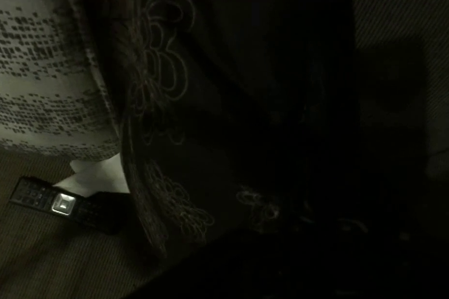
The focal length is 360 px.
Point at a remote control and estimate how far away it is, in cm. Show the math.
Location: (88, 211)
Edges: (16, 185), (122, 220)
Size in pixels = sqrt((122 - 16)^2 + (220 - 185)^2) = 112 px
Physical size ≈ 19.0 cm
Distance = focal length * physical size / size in pixels = 360 * 19.0 / 112 = 61.1 cm
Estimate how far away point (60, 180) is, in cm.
63.4
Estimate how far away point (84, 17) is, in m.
0.395
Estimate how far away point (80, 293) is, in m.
0.599
